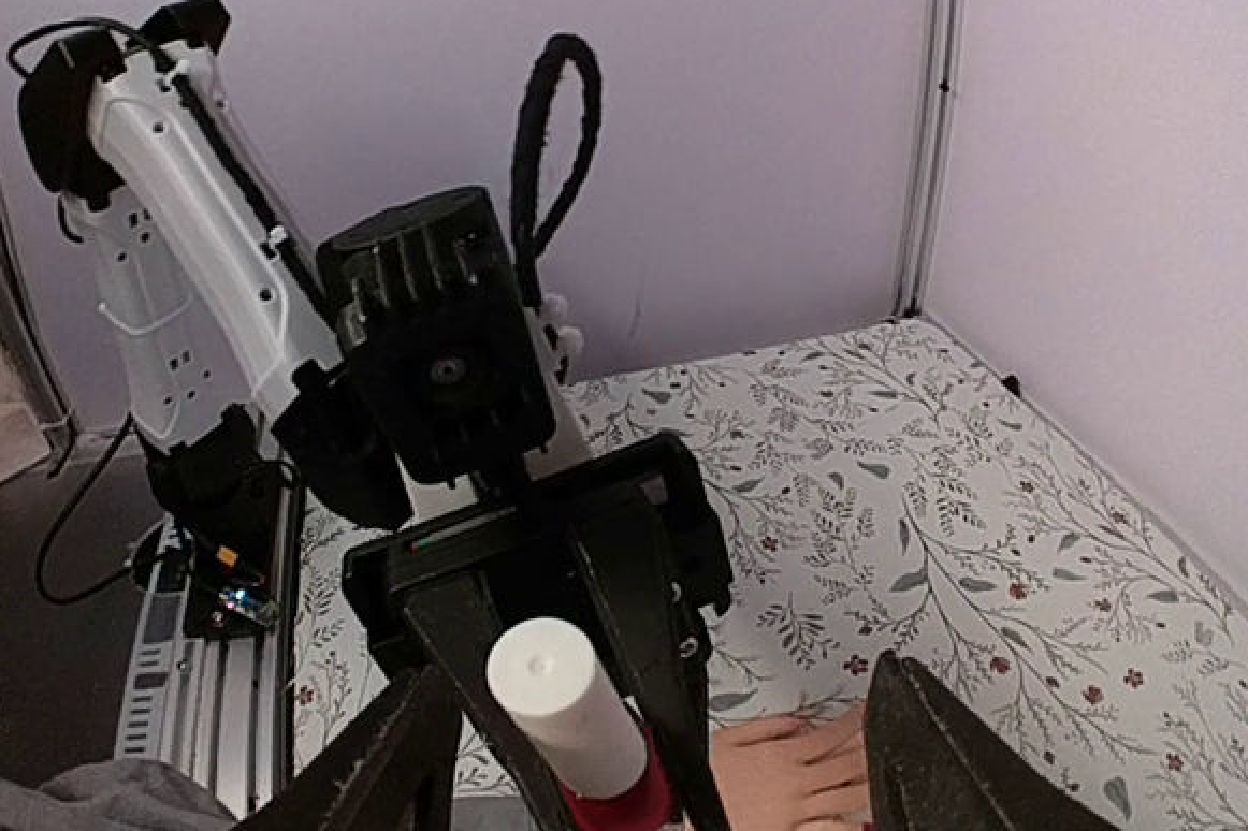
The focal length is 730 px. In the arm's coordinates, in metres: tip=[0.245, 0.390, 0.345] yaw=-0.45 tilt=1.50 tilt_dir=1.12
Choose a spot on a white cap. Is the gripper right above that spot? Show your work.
White cap: pixel (546, 677)
Where the gripper would land: (658, 810)
Error right in the image ≈ -0.015 m
Error up in the image ≈ 0.001 m
Image right, in the arm's axes = (cos(yaw), sin(yaw)) = (cos(-0.45), sin(-0.45)) = (0.900, -0.435)
Image up, in the arm's axes = (-sin(yaw), cos(yaw)) = (0.435, 0.900)
Move = error right · image right + error up · image up = -0.015 · (0.900, -0.435) + 0.001 · (0.435, 0.900) = (-0.013, 0.007) m
New position = tip + move = (0.245, 0.390) + (-0.013, 0.007) = (0.232, 0.397) m
Distance to move = √((-0.013)² + 0.007²) = 0.015 m
Lined up (within 0.02 m)? 0.015 < 0.02, so yes
